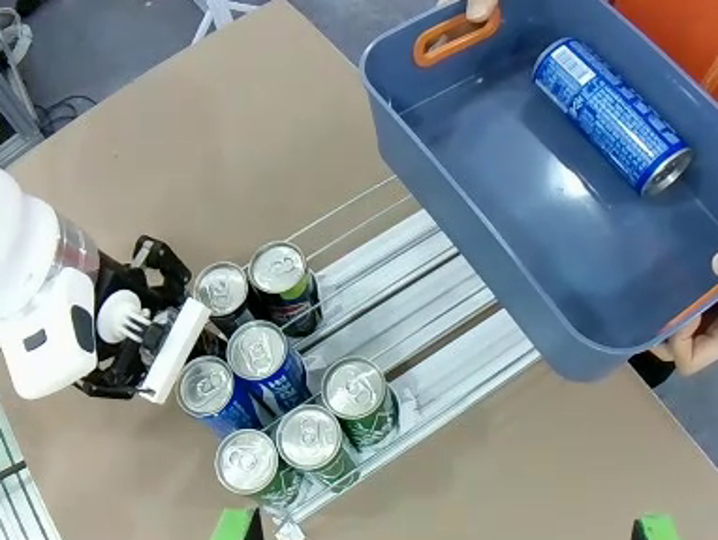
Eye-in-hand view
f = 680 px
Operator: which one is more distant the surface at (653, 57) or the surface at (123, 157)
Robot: The surface at (123, 157)
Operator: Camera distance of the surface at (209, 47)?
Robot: 92 cm
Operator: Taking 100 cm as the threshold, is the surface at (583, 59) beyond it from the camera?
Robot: No
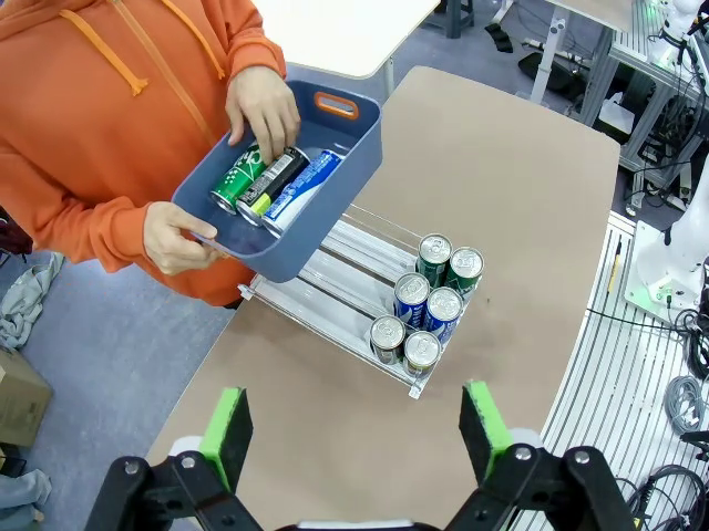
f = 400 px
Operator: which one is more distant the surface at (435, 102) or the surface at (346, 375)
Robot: The surface at (435, 102)
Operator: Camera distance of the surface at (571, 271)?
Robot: 71 cm
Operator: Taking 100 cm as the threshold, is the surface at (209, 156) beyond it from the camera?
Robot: No
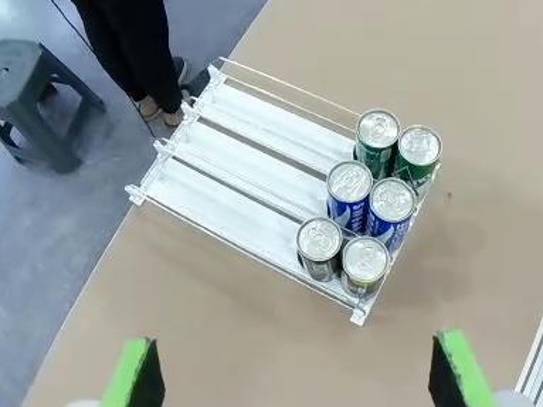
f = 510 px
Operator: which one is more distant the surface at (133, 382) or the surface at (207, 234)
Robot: The surface at (207, 234)
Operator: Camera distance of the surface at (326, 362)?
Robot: 63 cm
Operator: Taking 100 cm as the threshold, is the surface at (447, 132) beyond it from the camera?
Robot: No
